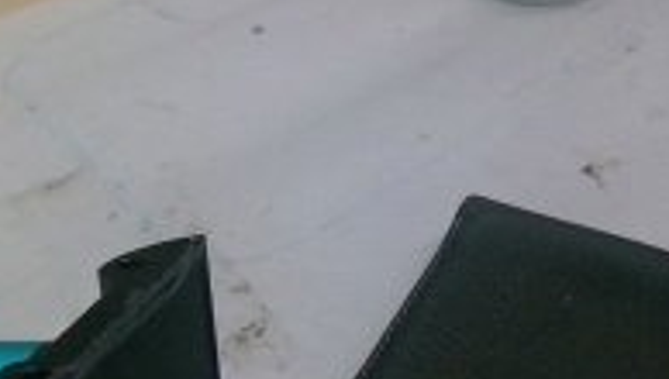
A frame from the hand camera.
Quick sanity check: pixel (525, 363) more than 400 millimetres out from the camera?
No.

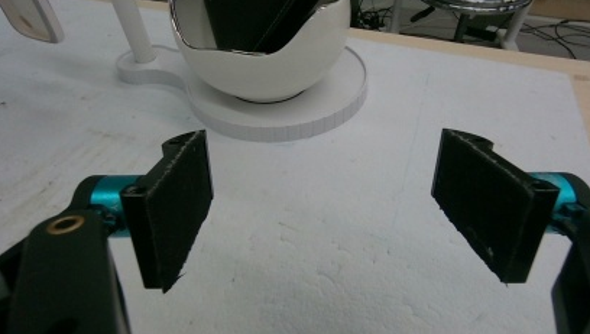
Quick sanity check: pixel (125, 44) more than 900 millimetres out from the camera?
No.

